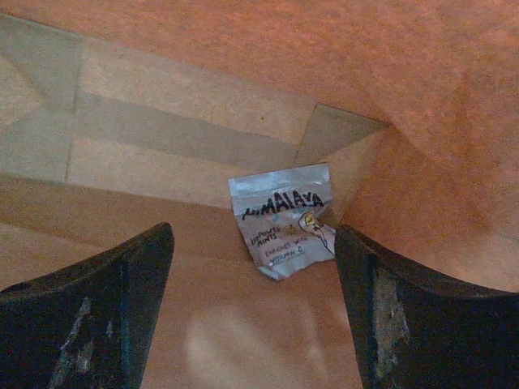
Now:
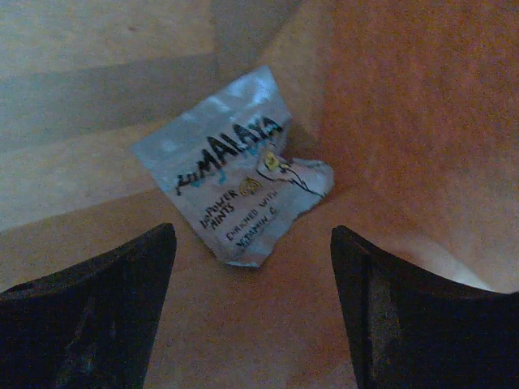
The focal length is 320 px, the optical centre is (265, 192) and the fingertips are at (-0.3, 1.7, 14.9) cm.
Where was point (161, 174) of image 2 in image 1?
[237, 203]
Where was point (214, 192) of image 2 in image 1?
[267, 224]
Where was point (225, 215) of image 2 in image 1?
[269, 240]
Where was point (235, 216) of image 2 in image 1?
[275, 243]
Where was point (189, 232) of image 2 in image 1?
[240, 242]
